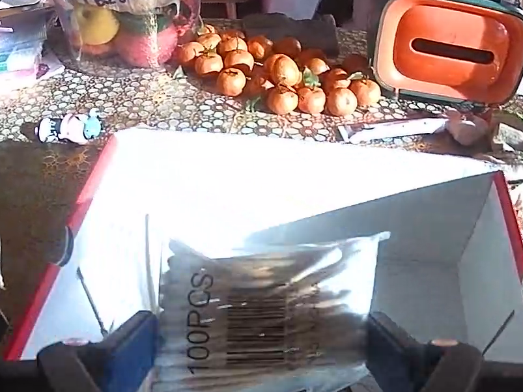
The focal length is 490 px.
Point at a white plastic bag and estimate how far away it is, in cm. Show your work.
Position in the image: (264, 325)
Edges: (159, 334), (366, 325)
Size in the image = √((366 − 159)² + (334 − 325)²) = 207 px
True size ≈ 6.0 cm
Distance = focal length × true size ÷ size in the image = 490 × 6.0 ÷ 207 = 14.2 cm
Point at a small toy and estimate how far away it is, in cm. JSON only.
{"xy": [76, 127], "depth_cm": 48.3}
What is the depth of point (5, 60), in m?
0.56
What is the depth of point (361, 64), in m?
0.59
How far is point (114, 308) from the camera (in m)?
0.35
